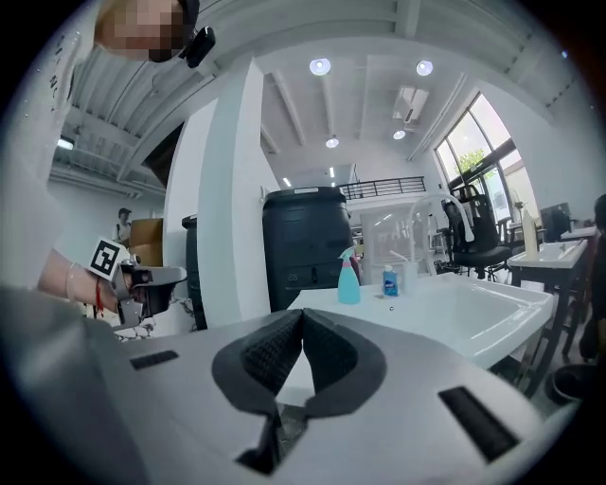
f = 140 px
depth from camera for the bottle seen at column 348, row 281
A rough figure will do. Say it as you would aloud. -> forty-eight centimetres
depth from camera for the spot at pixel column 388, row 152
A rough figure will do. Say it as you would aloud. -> four hundred eighty-eight centimetres
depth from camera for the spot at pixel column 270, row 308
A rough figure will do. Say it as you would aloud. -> sixty-nine centimetres
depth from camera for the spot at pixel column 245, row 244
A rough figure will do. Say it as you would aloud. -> fifty-seven centimetres
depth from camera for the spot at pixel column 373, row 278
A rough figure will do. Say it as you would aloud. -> eighty-three centimetres
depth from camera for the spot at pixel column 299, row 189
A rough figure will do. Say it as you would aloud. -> seventy-three centimetres
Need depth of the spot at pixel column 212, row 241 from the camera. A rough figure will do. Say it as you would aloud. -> fifty-one centimetres
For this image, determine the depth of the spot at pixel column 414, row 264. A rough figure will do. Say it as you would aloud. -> forty-four centimetres
